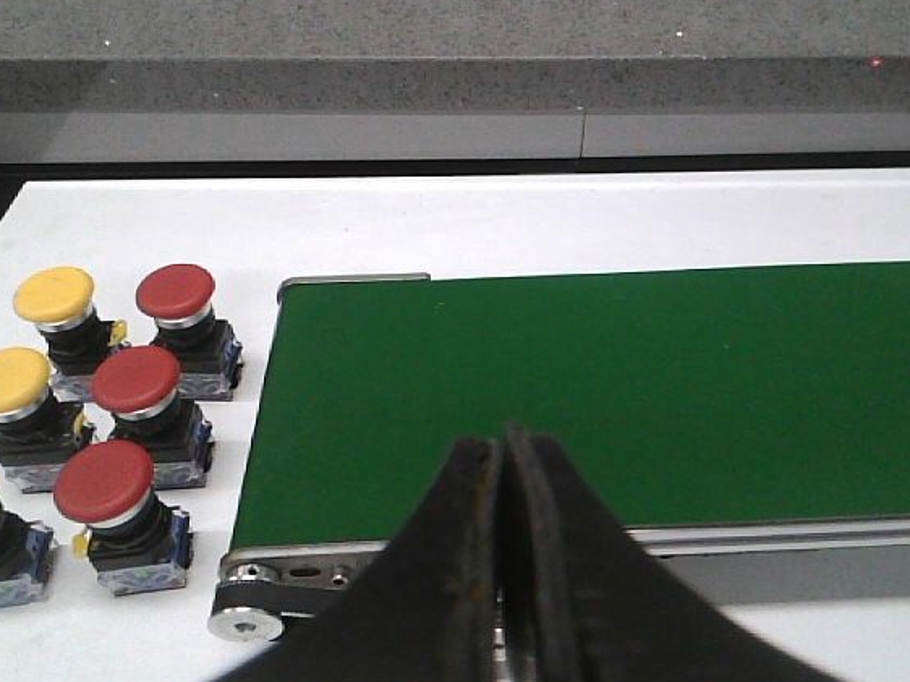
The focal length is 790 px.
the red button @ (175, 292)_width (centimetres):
3.7
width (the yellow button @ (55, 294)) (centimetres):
3.7
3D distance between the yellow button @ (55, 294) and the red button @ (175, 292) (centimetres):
5.9
